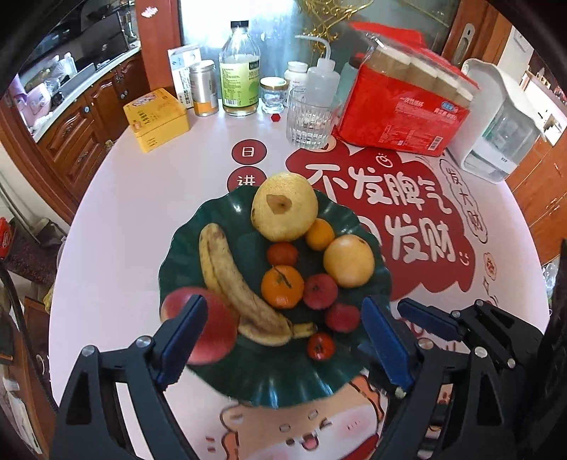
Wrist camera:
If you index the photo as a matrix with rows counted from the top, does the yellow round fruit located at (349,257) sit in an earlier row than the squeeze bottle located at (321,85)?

no

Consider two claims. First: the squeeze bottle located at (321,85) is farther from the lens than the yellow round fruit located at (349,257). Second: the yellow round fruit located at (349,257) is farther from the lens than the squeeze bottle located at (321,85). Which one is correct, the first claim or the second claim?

the first claim

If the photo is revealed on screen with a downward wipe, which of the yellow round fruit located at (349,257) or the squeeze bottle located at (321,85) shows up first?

the squeeze bottle

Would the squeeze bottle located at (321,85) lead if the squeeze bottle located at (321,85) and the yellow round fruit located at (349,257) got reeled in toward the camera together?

no

